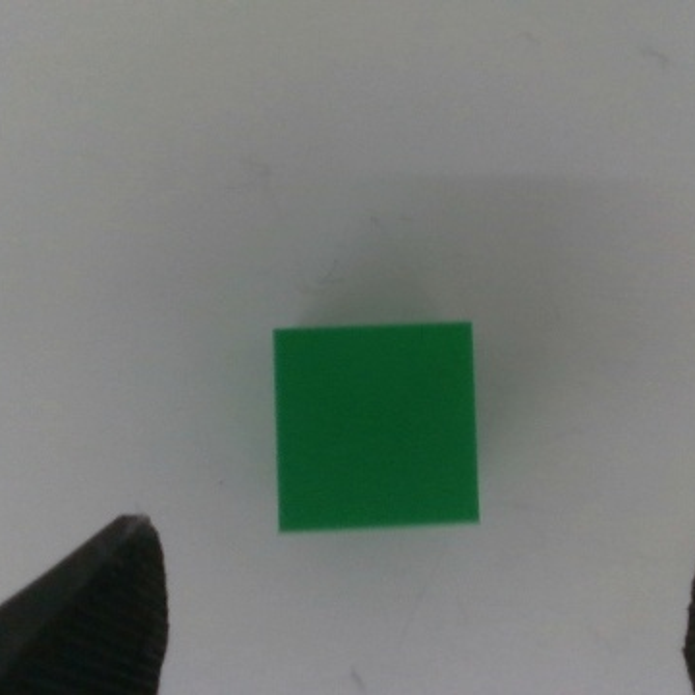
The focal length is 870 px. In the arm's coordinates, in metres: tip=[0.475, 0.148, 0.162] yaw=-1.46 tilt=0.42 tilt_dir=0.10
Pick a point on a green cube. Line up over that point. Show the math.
Green cube: at (373, 379)
Going straight down, the gripper lands at: (403, 497)
Error right in the image ≈ -0.008 m
Error up in the image ≈ 0.030 m
Image right, in the arm's axes = (cos(yaw), sin(yaw)) = (cos(-1.46), sin(-1.46)) = (0.111, -0.994)
Image up, in the arm's axes = (-sin(yaw), cos(yaw)) = (0.994, 0.111)
Move = error right × image right + error up × image up = -0.008 × (0.111, -0.994) + 0.030 × (0.994, 0.111) = (0.029, 0.011) m
Goal = tip + move = (0.475, 0.148) + (0.029, 0.011) = (0.504, 0.159) m
Distance to move = √(0.029² + 0.011²) = 0.031 m
Lined up before moving (within 0.02 m)? 0.031 ≥ 0.02, so no
